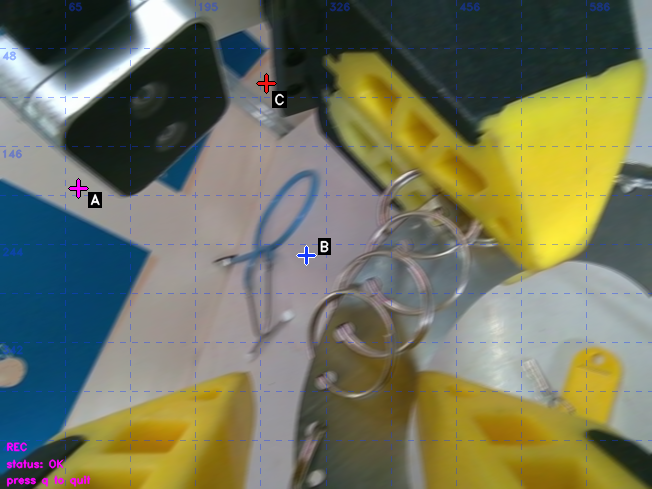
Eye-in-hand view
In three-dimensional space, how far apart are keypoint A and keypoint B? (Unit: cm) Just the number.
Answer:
38.8
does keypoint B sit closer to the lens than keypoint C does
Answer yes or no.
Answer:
Yes
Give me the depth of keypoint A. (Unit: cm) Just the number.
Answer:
61.8
